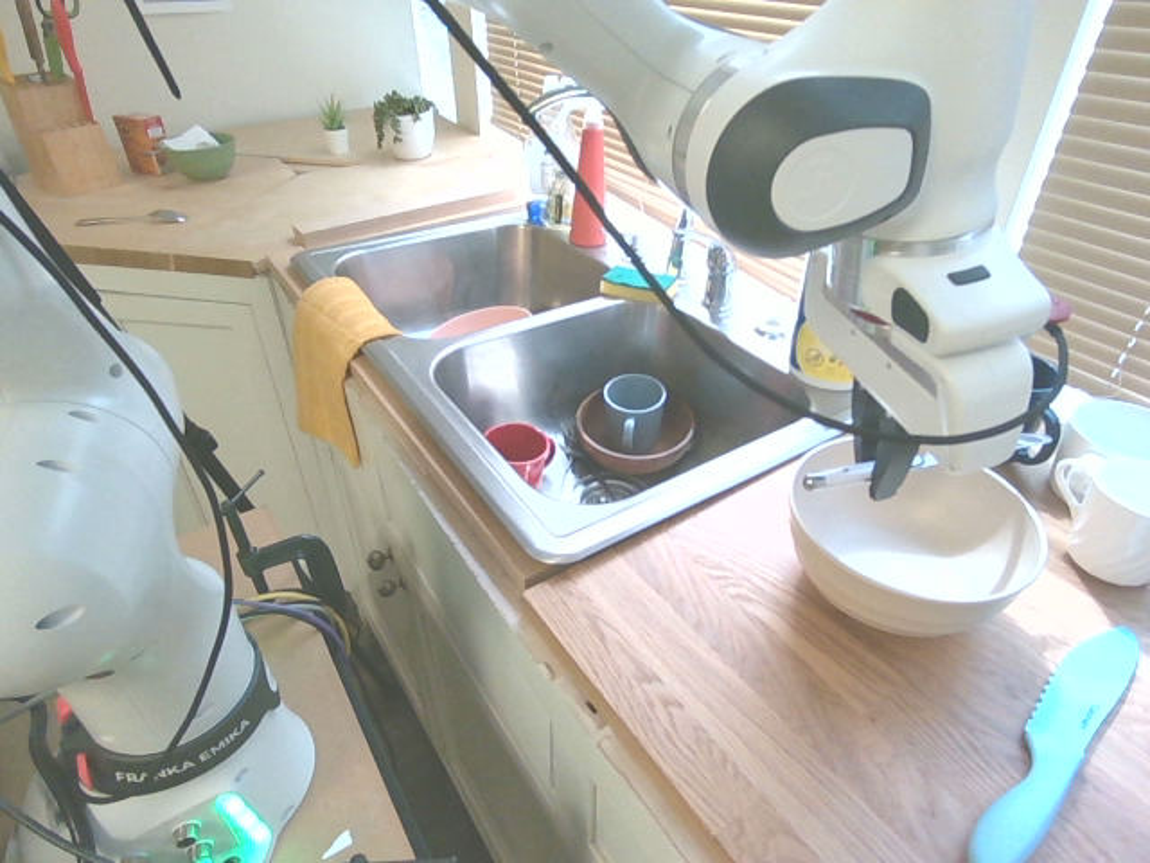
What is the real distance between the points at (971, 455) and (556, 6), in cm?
32.8
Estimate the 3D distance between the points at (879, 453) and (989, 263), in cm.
16.4
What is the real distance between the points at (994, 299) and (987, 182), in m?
0.062
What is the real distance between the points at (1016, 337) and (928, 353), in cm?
4.4
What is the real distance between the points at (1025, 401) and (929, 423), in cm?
5.0
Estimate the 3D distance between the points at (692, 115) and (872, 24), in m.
0.087
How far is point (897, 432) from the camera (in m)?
0.474
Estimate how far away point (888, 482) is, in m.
0.516
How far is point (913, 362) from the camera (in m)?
0.420
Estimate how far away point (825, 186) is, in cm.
32.8
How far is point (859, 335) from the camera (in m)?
0.471
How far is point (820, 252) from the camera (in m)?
0.498
